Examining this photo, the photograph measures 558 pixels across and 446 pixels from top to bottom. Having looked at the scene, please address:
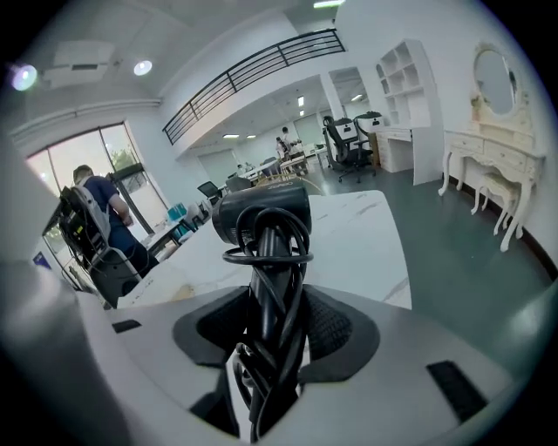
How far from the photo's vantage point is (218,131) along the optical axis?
3.760 metres

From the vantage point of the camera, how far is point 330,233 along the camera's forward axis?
0.238 meters

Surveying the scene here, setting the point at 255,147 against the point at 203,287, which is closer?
the point at 203,287

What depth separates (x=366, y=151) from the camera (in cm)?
182.9

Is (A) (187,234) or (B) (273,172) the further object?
(B) (273,172)

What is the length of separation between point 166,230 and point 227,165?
212.74 inches

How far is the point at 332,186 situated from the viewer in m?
2.248

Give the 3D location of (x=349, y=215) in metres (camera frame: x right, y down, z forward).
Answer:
(0.150, -0.010, 0.252)

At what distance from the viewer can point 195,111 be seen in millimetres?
3154

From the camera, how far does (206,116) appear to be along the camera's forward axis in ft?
10.268

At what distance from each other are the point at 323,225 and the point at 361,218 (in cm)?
7.6

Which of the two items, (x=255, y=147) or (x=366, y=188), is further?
(x=255, y=147)

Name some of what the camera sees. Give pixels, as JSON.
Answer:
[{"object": "hair dryer", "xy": [261, 216]}]

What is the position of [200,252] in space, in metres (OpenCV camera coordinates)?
(-0.249, 0.104, 0.390)

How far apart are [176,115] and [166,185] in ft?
8.501

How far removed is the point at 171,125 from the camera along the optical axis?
11.238ft

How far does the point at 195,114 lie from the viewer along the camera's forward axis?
319.5 centimetres

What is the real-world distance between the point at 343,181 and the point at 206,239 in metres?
2.459
